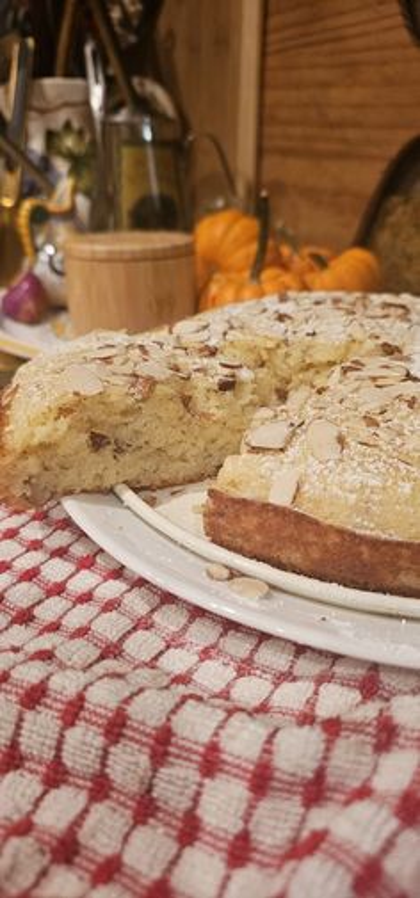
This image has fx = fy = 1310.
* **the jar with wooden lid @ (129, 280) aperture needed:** 3.5 in
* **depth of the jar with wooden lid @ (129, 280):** 35.6 in
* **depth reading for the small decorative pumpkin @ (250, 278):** 37.9 in
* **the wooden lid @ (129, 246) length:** 3.5 in
